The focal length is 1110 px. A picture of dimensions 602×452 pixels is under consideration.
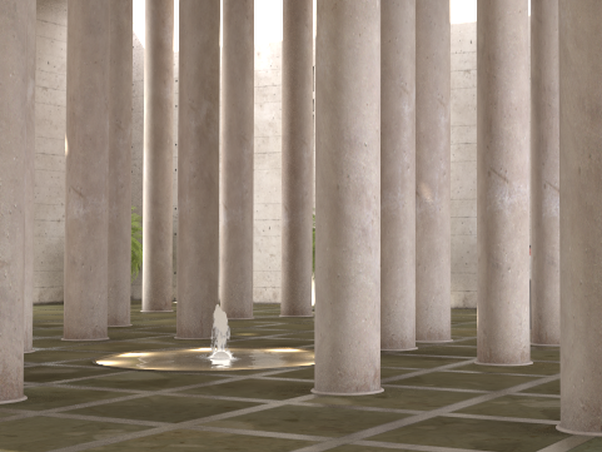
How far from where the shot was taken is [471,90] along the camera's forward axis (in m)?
31.4

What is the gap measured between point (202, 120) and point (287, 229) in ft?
24.2

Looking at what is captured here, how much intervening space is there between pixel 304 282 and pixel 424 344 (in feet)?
29.4

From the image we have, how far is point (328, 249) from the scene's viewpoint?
523 inches

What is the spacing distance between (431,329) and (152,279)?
494 inches

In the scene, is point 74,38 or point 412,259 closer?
point 412,259

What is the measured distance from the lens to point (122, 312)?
2540 cm

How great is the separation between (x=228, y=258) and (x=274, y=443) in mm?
17831

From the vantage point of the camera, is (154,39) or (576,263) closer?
(576,263)

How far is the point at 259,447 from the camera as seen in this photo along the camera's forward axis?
32.0 ft

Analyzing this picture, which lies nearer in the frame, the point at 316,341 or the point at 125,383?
the point at 316,341

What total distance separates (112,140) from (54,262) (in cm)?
1220

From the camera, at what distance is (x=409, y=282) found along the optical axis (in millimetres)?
18946

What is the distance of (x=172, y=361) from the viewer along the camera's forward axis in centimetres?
1746

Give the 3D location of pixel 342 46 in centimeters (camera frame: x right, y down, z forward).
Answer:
(50, -214, 1326)

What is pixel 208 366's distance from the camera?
16646 millimetres

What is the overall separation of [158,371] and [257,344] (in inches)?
174

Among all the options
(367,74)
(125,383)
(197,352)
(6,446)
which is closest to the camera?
(6,446)

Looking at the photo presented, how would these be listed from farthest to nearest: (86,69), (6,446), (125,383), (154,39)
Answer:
(154,39) → (86,69) → (125,383) → (6,446)

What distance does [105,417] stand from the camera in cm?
1169

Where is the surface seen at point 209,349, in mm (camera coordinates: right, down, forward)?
(-1430, 1963, 17898)

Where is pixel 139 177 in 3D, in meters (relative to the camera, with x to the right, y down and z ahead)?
(-5.37, -1.64, 38.06)

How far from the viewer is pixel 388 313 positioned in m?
18.9
